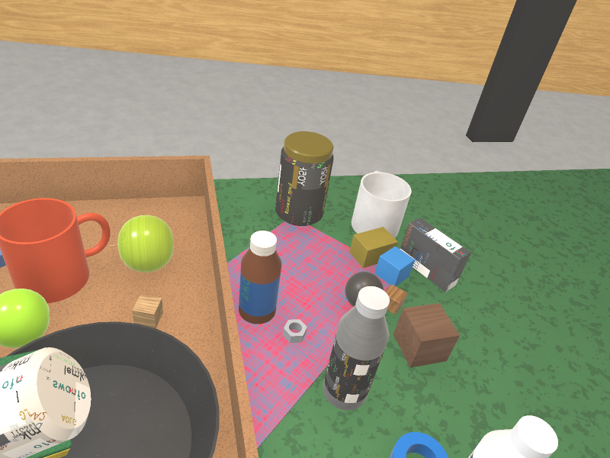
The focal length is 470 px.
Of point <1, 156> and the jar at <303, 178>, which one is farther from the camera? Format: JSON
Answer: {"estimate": "point <1, 156>"}
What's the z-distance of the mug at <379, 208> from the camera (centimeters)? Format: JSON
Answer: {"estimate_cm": 72.0}
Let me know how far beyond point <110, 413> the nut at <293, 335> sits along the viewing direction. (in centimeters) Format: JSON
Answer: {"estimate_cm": 9.4}
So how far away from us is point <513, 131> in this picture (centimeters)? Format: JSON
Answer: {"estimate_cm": 264.2}
